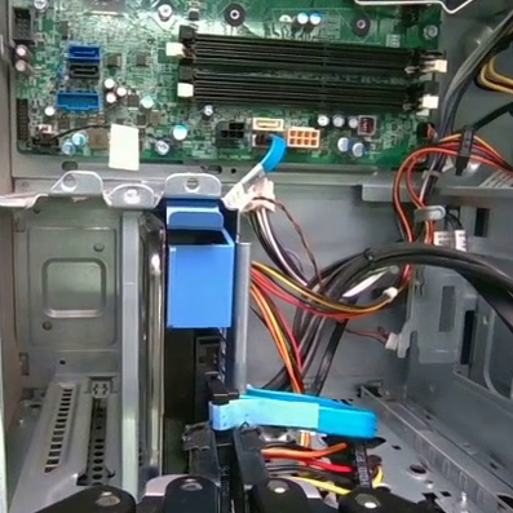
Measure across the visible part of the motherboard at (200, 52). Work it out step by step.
True size: about 23.7 cm
Opposite edges: (12, 49), (438, 56)
Size in the image = sqrt((438 - 12)^2 + (56 - 49)^2) = 426 px
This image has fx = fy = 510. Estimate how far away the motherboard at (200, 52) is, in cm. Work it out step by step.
Distance = focal length * true size / size in the image = 510 * 23.7 / 426 = 28.4 cm
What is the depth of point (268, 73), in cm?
28.9
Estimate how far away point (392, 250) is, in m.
0.27
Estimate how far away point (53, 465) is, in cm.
21.5
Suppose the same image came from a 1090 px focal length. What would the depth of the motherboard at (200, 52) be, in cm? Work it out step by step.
Distance = focal length * true size / size in the image = 1090 * 23.7 / 426 = 60.6 cm
